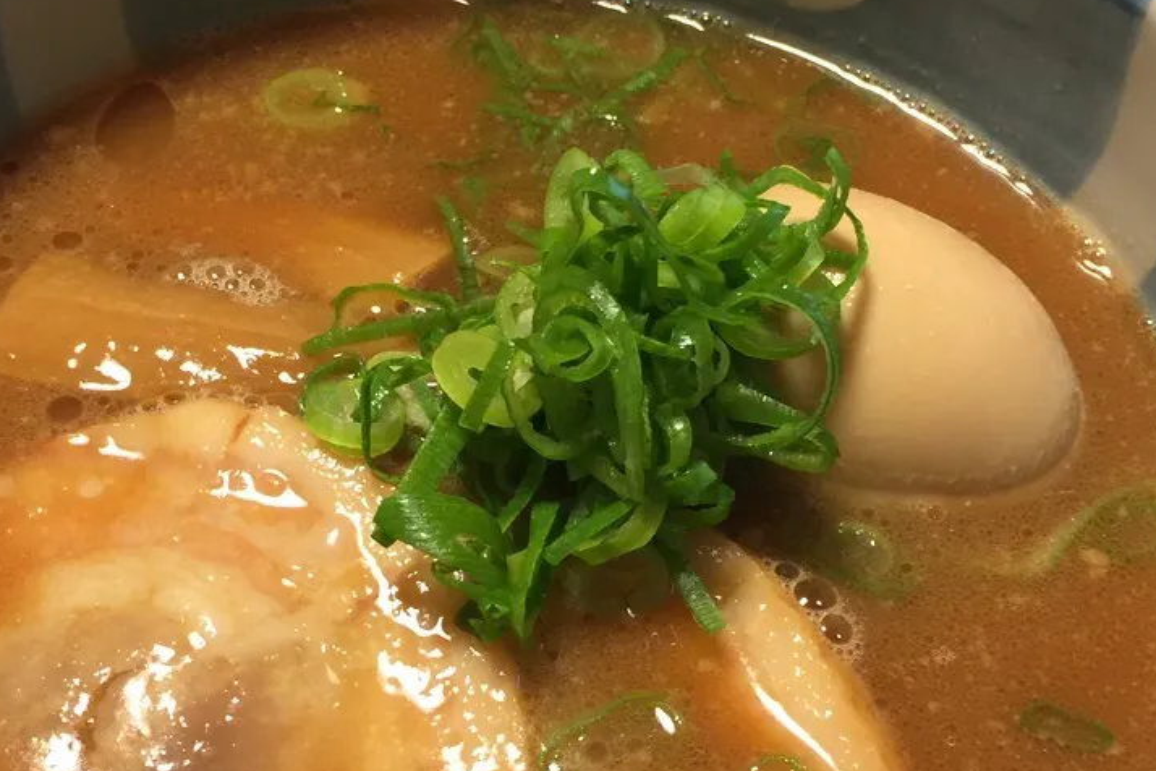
How far is the tonkotsu soup from where the picture was taken?
[A] 10.9 in
[B] 15.7 in
[A]
Distance of the spot at pixel (756, 417) relative to the green onion pile at (593, 376)?
0.9 in.
How much distance separates the camera from the green onion pile?
[A] 21.9 in
[B] 5.4 in
[C] 10.9 in
[C]
How far from the camera would you say the spot at pixel (1090, 379) is?
[A] 12.4 in
[B] 8.4 in
[A]
Between the spot at pixel (1090, 379) and the soft-boiled egg at (941, 365), what's the distance?
[A] 0.6 in
[B] 2.6 in
[C] 0.3 in
[D] 1.2 in
[D]
Along the viewing direction, how far away is the soft-boiled egg?
[A] 5.3 in
[B] 25.3 in
[C] 11.5 in
[C]
Along the viewing direction, how far away is the spot at pixel (768, 494)?
[A] 110.6 in
[B] 24.7 in
[C] 11.7 in
[D] 52.3 in
[C]
